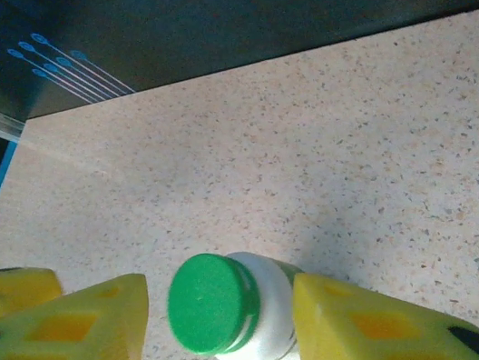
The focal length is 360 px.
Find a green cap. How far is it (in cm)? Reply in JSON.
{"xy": [214, 295], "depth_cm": 14.5}
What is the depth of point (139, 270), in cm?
34.0
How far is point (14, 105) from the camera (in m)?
0.64
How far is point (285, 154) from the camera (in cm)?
27.7
